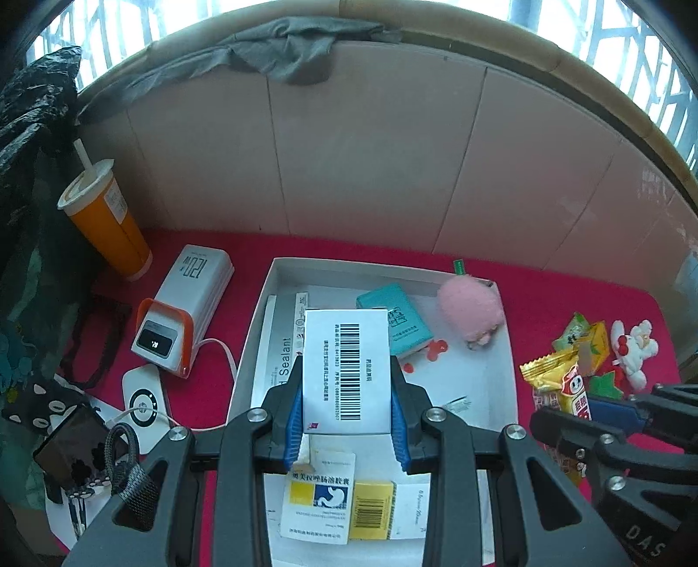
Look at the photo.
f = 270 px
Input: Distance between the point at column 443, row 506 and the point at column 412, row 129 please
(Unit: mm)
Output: Around 273 mm, point to point.
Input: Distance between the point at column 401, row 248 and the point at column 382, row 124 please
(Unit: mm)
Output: Around 173 mm, point to point.
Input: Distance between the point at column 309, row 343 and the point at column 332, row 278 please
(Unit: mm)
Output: Around 205 mm, point to point.
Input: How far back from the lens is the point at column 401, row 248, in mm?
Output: Looks like 354 mm.
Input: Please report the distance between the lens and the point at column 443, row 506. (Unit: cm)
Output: Depth: 4.3 cm.
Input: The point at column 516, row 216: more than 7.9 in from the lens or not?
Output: yes
